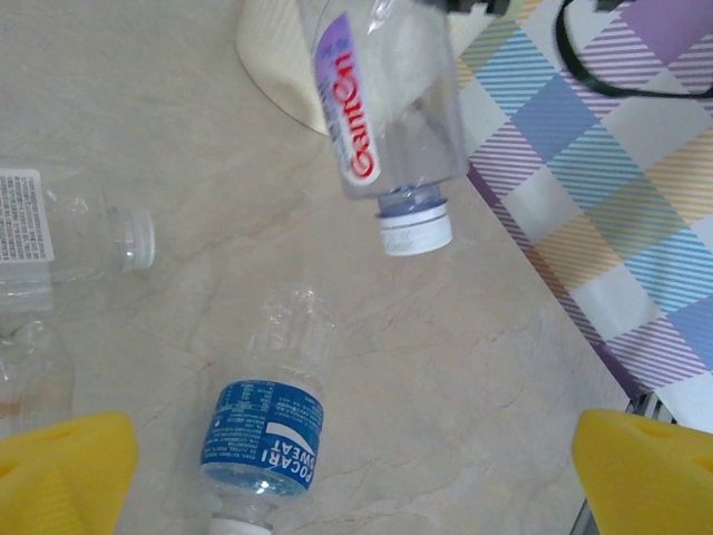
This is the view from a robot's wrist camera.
Q: For someone facing the lens head-on, which arm, left or right, would have to reach across their body to touch the white-labelled bottle near (x=49, y=229)?
A: Left
Q: Suppose the white-labelled bottle near (x=49, y=229) got nudged directly away from the blue-labelled bottle near (x=270, y=408). Would it move to the right or left in the image?
A: Left
Q: If the items were listed from top to bottom as they appear in the image, would the white-labelled bottle near (x=49, y=229) come before the blue-labelled bottle near (x=270, y=408)?
A: Yes
